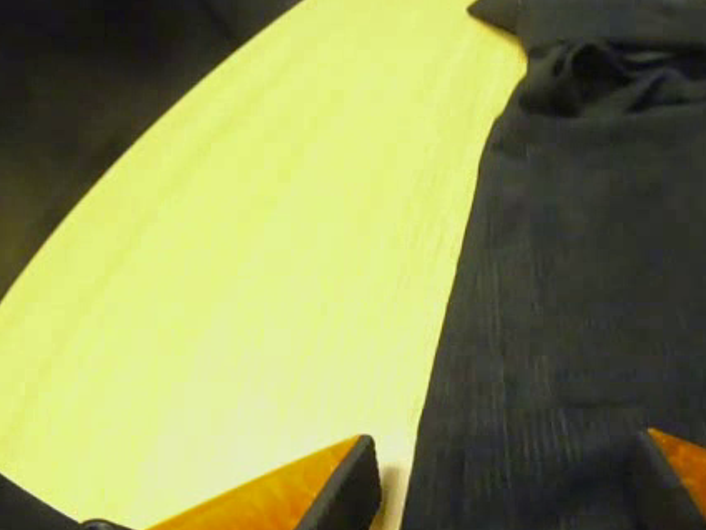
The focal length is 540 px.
Q: Compare point (452, 115) with point (633, 216): which one is closer to the camera?
A. point (633, 216)
B. point (452, 115)
A: A
Q: Compare point (617, 404) with point (120, 201): which one is closer to the camera?
A. point (120, 201)
B. point (617, 404)
A: B
Q: Compare point (487, 132) with point (434, 514): which one is closer to the camera?
A. point (434, 514)
B. point (487, 132)
A: A
Q: So how far away from us is point (391, 494) in this picture?
A. 14.2 cm
B. 8.4 cm
A: A
Q: Report the point-to-point distance between point (633, 216) and point (452, 115).
A. 12.3 cm
B. 7.6 cm
A: A
Q: Between point (487, 132) and point (120, 201), what's the distance?
A. 40.3 cm
B. 56.9 cm
C. 28.6 cm
D. 20.2 cm
A: D
